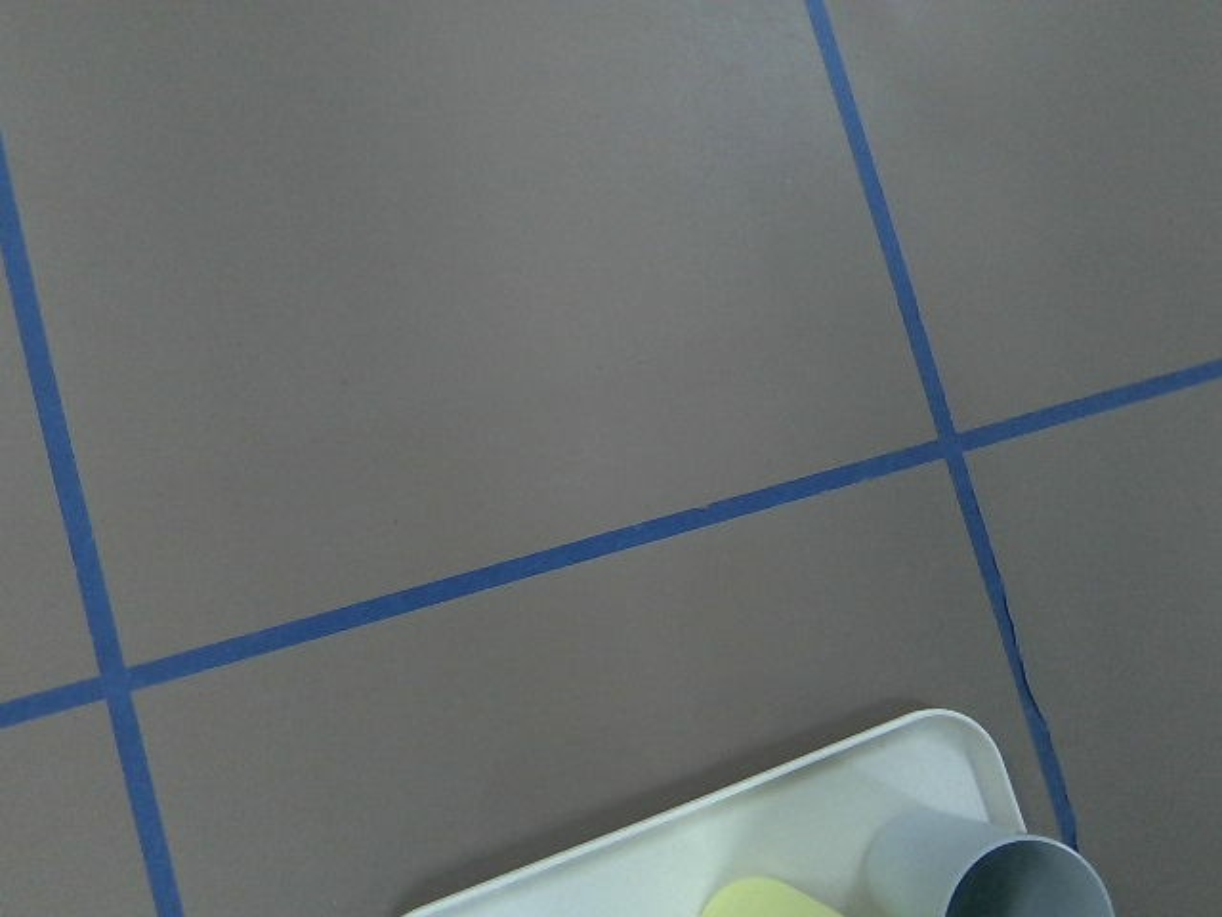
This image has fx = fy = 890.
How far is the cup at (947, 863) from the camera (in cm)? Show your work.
Physical size ≈ 9.7 cm
Endpoints: (865, 863), (1089, 863)
Size in pixels = 1089 − 865 = 224 px
Distance = focal length × physical size ÷ size in pixels = 890 × 9.7 ÷ 224 = 38.5 cm
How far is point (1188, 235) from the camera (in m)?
0.485
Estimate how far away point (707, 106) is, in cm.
44.7
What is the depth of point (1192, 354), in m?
0.477
